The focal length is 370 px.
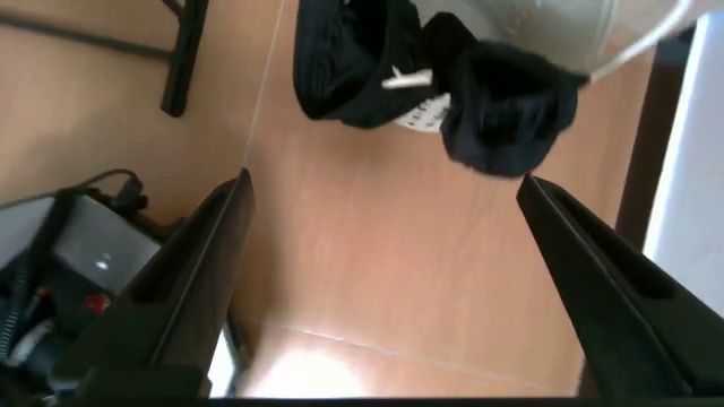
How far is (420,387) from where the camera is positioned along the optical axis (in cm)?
80.2

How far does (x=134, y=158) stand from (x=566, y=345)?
1.04 metres

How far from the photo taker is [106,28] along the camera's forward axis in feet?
2.69

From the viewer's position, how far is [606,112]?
32.55 inches

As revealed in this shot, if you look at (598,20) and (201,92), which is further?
(201,92)

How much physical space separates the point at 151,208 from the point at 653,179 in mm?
1071

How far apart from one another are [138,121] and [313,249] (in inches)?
19.02

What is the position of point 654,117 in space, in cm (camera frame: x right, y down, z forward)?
(63.6, -18.6, 78.7)

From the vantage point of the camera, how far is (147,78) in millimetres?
817

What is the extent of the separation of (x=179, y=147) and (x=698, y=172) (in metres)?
1.03

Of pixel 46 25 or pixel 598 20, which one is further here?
pixel 46 25

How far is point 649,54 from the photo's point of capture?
2.697 feet

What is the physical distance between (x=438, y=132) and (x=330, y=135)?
238 millimetres

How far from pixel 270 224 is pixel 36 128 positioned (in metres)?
0.57

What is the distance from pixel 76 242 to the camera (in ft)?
1.89

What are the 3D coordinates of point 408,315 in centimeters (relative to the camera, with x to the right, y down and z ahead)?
(10.8, 24.7, 80.7)

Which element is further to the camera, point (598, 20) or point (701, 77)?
point (701, 77)

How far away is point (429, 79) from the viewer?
18.04 inches

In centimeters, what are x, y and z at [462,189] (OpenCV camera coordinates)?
(22.7, -3.1, 81.6)

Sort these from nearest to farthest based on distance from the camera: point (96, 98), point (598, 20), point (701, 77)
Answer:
point (598, 20), point (701, 77), point (96, 98)

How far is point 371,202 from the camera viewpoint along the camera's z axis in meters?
0.81

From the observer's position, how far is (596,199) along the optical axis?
82.0 centimetres

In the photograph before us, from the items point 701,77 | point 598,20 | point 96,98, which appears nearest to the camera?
point 598,20
